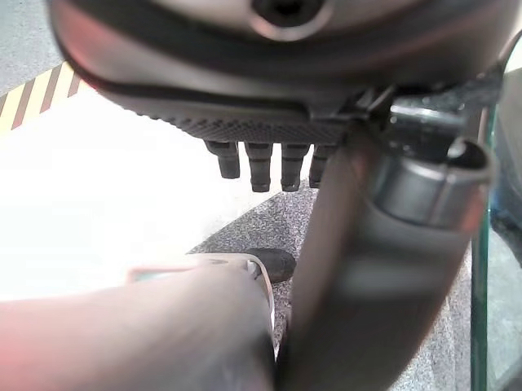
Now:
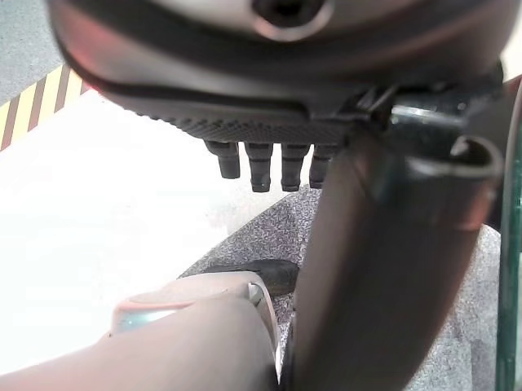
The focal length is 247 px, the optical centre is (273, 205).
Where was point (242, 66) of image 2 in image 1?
on the gripper
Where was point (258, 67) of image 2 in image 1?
on the gripper
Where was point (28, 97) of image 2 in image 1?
[45, 80]
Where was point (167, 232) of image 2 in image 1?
[169, 216]
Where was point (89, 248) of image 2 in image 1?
[91, 227]
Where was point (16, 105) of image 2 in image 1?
[33, 87]
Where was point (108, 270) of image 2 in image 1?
[108, 250]
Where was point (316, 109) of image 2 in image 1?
on the gripper
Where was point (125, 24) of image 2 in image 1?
on the gripper
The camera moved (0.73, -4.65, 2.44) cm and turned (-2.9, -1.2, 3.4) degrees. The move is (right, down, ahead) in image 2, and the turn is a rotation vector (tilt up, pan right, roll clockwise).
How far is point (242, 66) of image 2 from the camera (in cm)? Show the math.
Match in image 1: it moves with the camera, so can't triangulate
Depth by eye ≈ 5.2 cm
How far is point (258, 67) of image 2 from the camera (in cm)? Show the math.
Match in image 1: it moves with the camera, so can't triangulate
Depth by eye ≈ 5.2 cm
